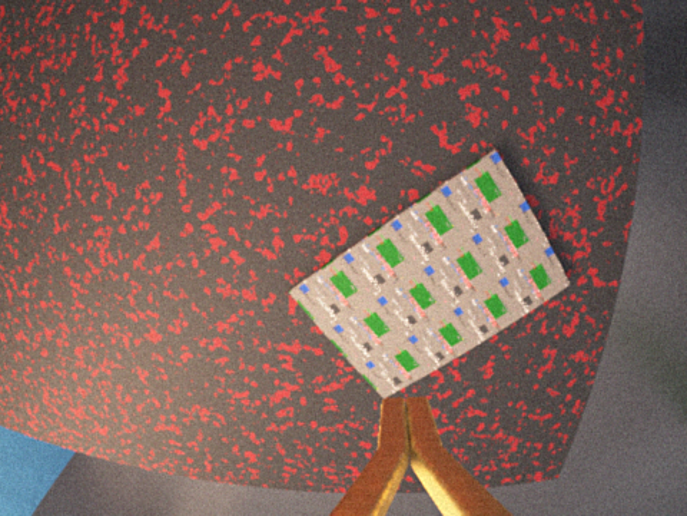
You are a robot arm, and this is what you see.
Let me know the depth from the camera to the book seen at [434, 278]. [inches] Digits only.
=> 14.7
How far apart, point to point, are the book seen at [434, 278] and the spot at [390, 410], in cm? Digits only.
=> 26.1
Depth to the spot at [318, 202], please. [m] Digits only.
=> 0.368
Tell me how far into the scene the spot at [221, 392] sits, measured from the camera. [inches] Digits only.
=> 17.9
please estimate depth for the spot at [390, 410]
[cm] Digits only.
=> 12.4
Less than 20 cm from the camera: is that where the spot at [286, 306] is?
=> No.
